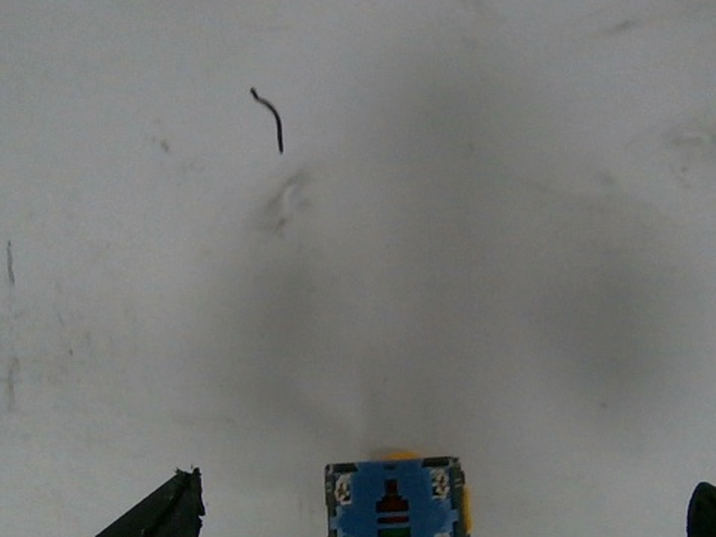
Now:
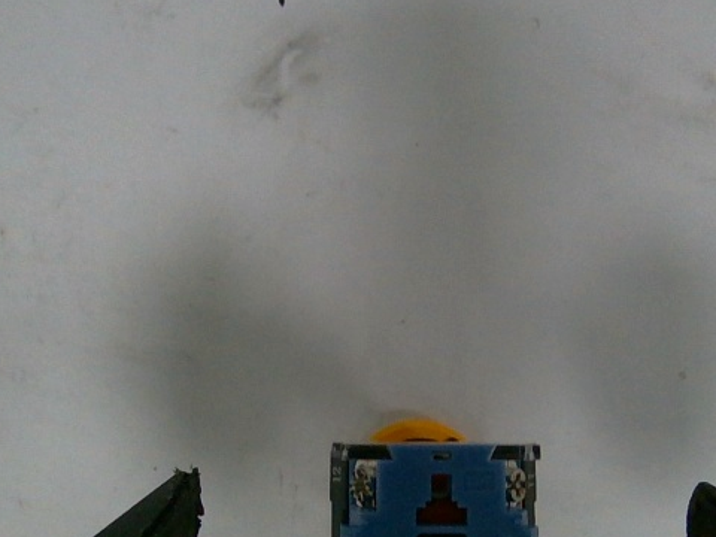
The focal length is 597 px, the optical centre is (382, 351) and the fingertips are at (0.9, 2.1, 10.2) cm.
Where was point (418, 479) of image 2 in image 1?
[376, 483]
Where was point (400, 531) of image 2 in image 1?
[366, 517]
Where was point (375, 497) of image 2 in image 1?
[350, 497]
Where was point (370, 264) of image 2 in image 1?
[358, 339]
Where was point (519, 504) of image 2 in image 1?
[444, 496]
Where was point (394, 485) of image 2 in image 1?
[361, 488]
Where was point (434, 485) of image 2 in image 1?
[387, 486]
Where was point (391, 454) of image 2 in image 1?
[357, 467]
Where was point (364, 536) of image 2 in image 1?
[344, 521]
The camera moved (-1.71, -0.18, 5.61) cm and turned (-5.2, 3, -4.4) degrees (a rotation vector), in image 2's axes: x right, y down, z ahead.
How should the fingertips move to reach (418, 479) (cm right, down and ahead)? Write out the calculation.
In image 1: (376, 483)
Lens distortion: small
Corrected for the turn = (376, 483) rotated by (5.2, -3, 4.4) degrees = (337, 425)
Parallax in x = 337 - 418 = -81 px
Pixels from centre = 337 - 382 = -45 px
Depth = (focal length * move right - pixels from centre * move ahead) / parallax = (597 * (-1.71) - (-45) * 5.61) / (-81) = (-1020.87 - (-252.45)) / (-81) = -768.42 / (-81) = 9.5 cm
Right of the camera = (x - centre x) * depth / focal length = (418 - 382) * 9.5 / 597 = 0.6 cm
Down from the camera = (y - centre y) * depth / focal length = (479 - 351) * 9.5 / 597 = 2.0 cm
From the fingertips = (right, down, depth) - fingertips = (0.6, 2.0, 9.5) - (0.9, 2.1, 10.2) = (-0.3, -0.1, -0.7) cm
Would the fingertips close on that exact spot? yes
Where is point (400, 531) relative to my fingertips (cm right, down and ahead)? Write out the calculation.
In image 1: (366, 517)
Lens distortion: small
Corrected for the turn = (366, 517) rotated by (5.2, -3, 4.4) degrees = (325, 458)
Parallax in x = 325 - 400 = -75 px
Pixels from centre = 325 - 382 = -57 px
Depth = (focal length * move right - pixels from centre * move ahead) / parallax = (597 * (-1.71) - (-57) * 5.61) / (-75) = (-1020.87 - (-319.77)) / (-75) = -701.1 / (-75) = 9.3 cm
Right of the camera = (x - centre x) * depth / focal length = (400 - 382) * 9.3 / 597 = 0.3 cm
Down from the camera = (y - centre y) * depth / focal length = (531 - 351) * 9.3 / 597 = 2.8 cm
From the fingertips = (right, down, depth) - fingertips = (0.3, 2.8, 9.3) - (0.9, 2.1, 10.2) = (-0.6, 0.7, -0.9) cm
Would the fingertips close on that exact spot? yes
